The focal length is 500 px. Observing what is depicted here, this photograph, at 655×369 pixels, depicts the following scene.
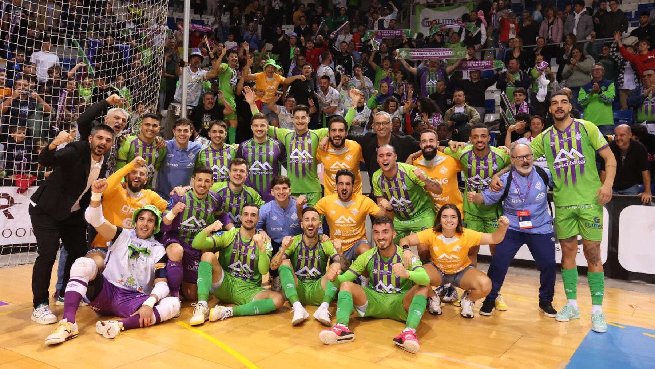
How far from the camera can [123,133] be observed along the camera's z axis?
26.1ft

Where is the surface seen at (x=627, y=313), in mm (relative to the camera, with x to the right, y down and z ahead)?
(3777, 1620, 6258)

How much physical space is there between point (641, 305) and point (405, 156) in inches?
147

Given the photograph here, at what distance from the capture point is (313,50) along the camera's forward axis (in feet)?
46.5

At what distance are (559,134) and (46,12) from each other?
9.21 metres

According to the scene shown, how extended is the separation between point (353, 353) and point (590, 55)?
11127 mm

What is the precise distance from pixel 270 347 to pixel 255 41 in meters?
11.5

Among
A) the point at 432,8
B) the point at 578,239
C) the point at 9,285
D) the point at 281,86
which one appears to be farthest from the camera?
the point at 432,8

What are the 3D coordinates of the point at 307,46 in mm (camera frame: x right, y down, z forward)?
(-564, -3936, 14164)

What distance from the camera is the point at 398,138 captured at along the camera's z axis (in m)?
7.40

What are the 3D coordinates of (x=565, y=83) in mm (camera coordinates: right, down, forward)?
(5719, -2433, 11969)

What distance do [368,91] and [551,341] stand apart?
30.9 ft

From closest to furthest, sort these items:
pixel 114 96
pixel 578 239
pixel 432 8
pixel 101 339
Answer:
pixel 101 339 < pixel 114 96 < pixel 578 239 < pixel 432 8

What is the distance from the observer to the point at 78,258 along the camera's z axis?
16.9ft

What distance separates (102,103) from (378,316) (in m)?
4.08

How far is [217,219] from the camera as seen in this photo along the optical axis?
254 inches

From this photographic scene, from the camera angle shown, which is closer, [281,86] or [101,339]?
[101,339]

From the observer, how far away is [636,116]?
11.0 meters

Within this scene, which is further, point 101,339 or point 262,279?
point 262,279

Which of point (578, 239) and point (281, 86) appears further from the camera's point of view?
point (281, 86)

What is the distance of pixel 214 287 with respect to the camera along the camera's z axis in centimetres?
596

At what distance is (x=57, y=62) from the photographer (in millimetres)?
8977

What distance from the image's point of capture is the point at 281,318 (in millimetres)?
5758
